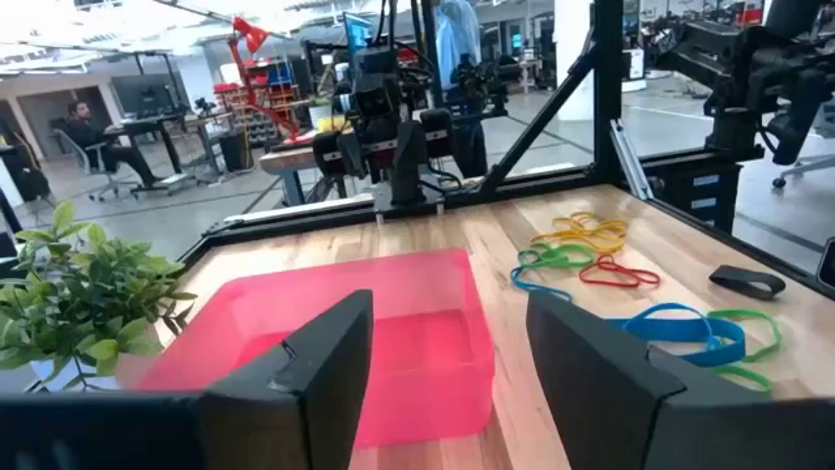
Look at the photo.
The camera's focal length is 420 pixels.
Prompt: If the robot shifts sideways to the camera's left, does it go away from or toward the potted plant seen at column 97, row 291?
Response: toward

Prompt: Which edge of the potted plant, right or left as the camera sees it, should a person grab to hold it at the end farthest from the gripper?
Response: left

